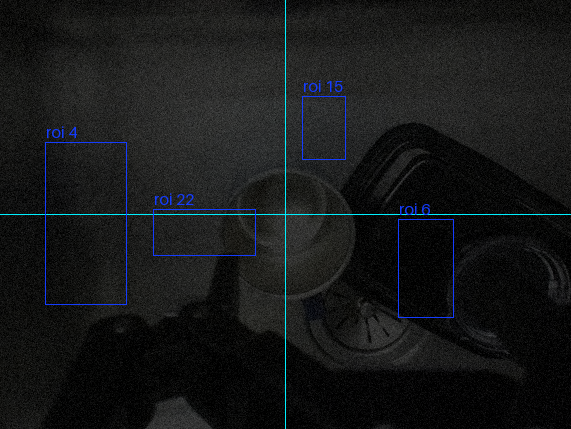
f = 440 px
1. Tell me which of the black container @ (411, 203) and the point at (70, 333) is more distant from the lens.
The point at (70, 333)
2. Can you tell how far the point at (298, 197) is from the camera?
Approximately 37.0 centimetres
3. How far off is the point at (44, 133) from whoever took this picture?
Approximately 34.2 centimetres
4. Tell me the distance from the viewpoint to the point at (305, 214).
Approximately 37.3 centimetres
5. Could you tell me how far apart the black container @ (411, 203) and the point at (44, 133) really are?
Approximately 28.9 centimetres
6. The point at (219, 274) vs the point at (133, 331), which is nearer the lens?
The point at (133, 331)
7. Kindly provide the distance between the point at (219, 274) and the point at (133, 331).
Approximately 3.8 centimetres
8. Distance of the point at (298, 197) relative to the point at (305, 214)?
Approximately 1.6 centimetres
